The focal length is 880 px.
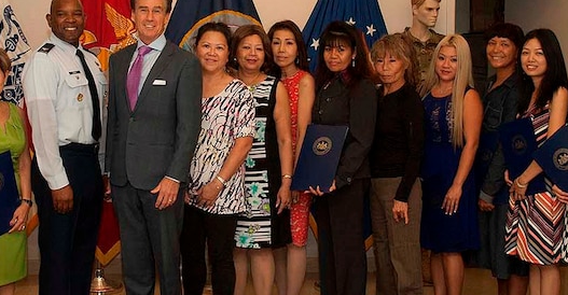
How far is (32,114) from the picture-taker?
3.74m

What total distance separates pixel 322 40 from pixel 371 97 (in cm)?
38

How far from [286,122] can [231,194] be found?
0.44 meters

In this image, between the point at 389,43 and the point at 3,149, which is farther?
the point at 389,43

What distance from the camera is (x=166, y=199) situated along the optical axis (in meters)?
3.82

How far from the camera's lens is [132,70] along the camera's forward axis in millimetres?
3828

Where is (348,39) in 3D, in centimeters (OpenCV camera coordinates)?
(31, -52, 428)

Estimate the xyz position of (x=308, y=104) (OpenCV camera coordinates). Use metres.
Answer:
(0.12, -0.21, 4.32)

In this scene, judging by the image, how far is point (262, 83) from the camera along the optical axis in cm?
416

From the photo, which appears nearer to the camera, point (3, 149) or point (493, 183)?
point (3, 149)

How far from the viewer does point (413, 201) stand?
438cm

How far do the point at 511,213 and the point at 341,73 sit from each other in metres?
1.03

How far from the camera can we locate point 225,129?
397cm

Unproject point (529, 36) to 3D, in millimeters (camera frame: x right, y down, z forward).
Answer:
(1120, -518, 4217)

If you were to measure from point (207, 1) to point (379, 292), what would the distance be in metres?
1.98

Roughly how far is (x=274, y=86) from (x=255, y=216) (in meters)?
0.62

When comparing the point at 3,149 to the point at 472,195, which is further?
the point at 472,195

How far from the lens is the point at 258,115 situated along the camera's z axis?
4138 mm

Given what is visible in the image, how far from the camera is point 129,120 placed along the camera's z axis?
3.81 meters

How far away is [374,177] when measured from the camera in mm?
4426

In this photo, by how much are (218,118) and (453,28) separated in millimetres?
2738
